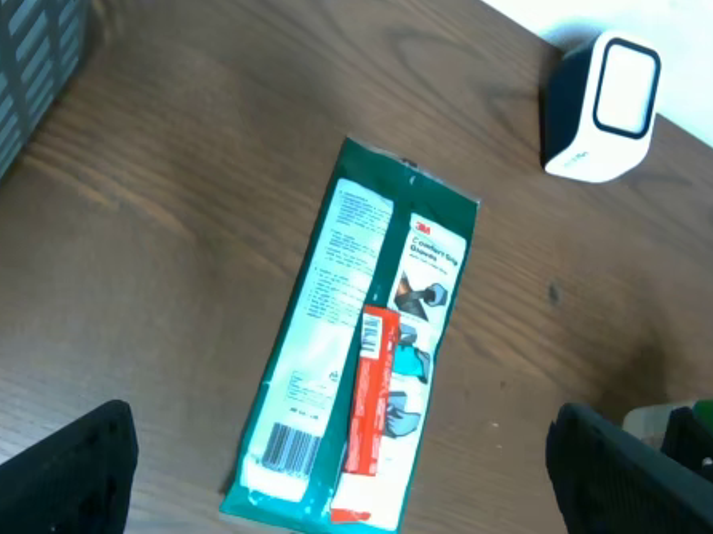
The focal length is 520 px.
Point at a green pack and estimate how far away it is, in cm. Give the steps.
Location: (392, 231)
Opposite edges: (282, 324), (432, 372)
Span in pixels = √((432 - 282)² + (372 - 324)²) = 157 px
True span ≈ 12.9 cm
Depth = focal length · true span / span in pixels = 520 · 12.9 / 157 = 42.7 cm
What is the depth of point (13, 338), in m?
0.33
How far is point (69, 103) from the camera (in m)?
0.37
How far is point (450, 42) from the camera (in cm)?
51.0
